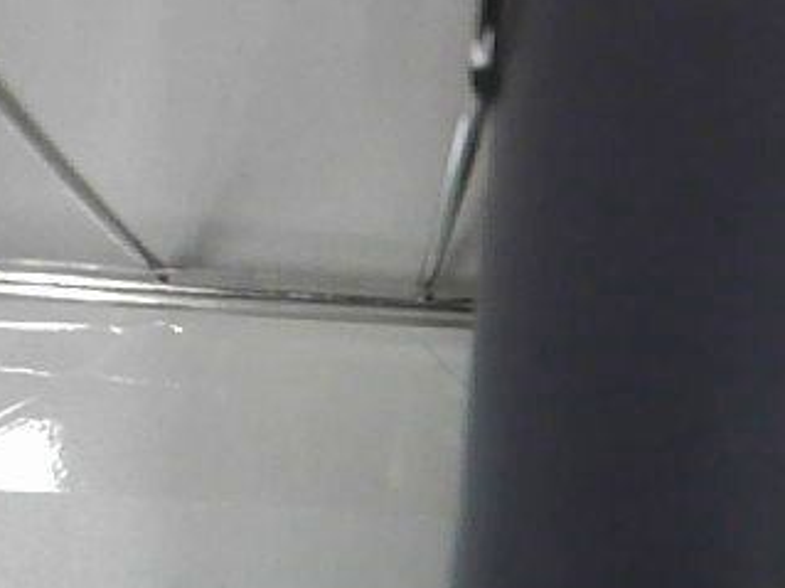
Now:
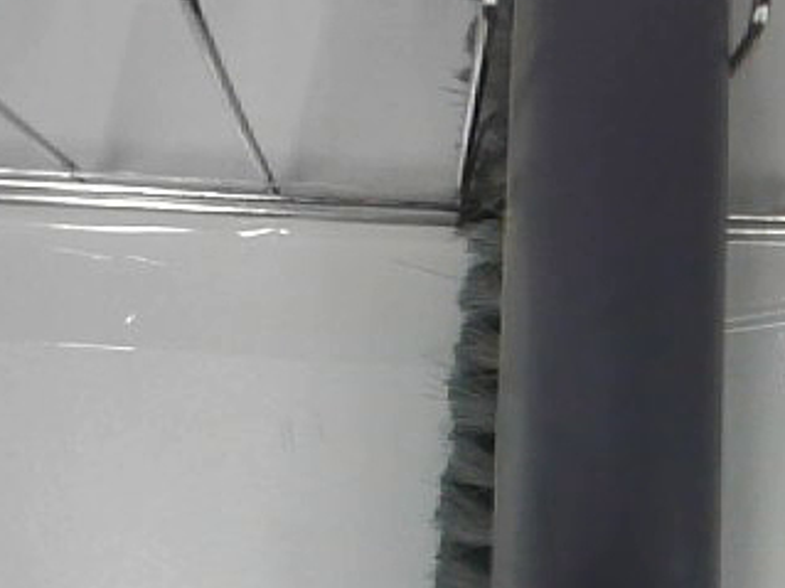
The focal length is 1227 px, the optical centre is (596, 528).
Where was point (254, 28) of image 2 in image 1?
[137, 44]
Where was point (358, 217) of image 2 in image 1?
[280, 309]
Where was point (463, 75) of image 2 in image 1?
[429, 118]
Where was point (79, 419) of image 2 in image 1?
out of view
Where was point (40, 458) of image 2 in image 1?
out of view
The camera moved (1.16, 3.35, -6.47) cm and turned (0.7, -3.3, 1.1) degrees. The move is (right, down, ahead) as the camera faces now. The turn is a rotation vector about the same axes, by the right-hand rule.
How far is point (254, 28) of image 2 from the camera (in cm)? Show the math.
Same point in image 1: (137, 44)
Lens distortion: small
Without the rotation = (137, 44) rotated by (-0.7, 3.3, -1.1) degrees = (209, 79)
Shift in y = 79 - 28 = 51 px
Pixels from centre = 79 - 528 = -449 px
Depth = (focal length * move down - pixels from centre * move ahead) / shift = (1227 * 3.35 - (-449) * (-6.47)) / 51 = (4110.45 - 2905.03) / 51 = 1205.42 / 51 = 23.6 cm
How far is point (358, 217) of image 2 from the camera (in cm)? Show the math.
Same point in image 1: (280, 309)
Lens distortion: small
Without the rotation = (280, 309) rotated by (-0.7, 3.3, -1.1) degrees = (351, 333)
Shift in y = 333 - 217 = 116 px
Pixels from centre = 333 - 528 = -195 px
Depth = (focal length * move down - pixels from centre * move ahead) / shift = (1227 * 3.35 - (-195) * (-6.47)) / 116 = (4110.45 - 1261.65) / 116 = 2848.8 / 116 = 24.6 cm
